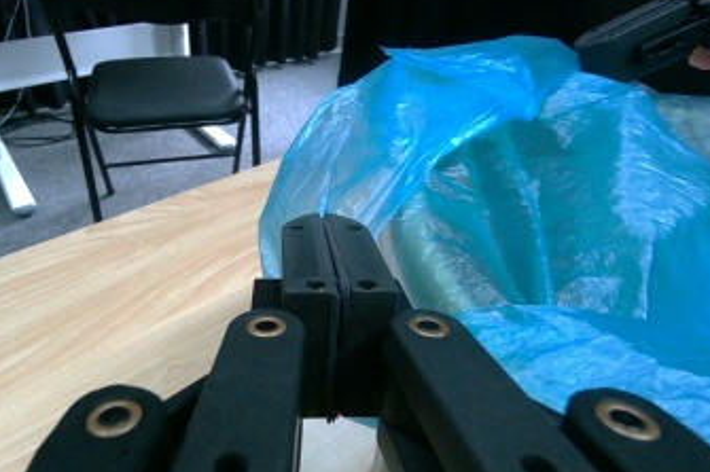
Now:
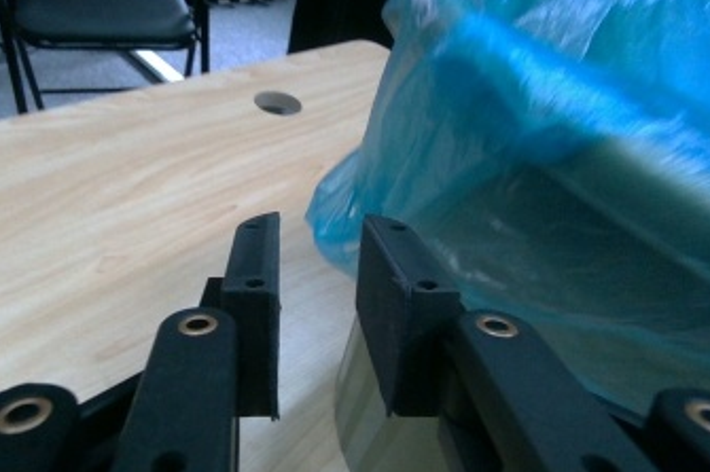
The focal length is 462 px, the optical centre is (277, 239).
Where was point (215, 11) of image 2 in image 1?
[262, 74]
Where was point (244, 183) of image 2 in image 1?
hidden
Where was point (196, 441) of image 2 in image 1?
on the gripper
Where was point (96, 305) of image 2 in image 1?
hidden
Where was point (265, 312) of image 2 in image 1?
on the gripper
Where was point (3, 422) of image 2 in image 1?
on the gripper
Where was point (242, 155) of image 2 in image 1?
hidden
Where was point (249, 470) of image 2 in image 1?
out of view
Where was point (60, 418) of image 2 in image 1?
on the gripper
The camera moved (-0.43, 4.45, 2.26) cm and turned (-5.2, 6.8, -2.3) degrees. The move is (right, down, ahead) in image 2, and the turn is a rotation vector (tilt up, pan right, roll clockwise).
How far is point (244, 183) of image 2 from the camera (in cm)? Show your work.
Match in image 1: hidden, so can't triangulate
Depth by eye ~ 37.2 cm
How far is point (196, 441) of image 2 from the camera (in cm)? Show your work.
Match in image 1: it moves with the camera, so can't triangulate
Depth by eye ~ 5.2 cm
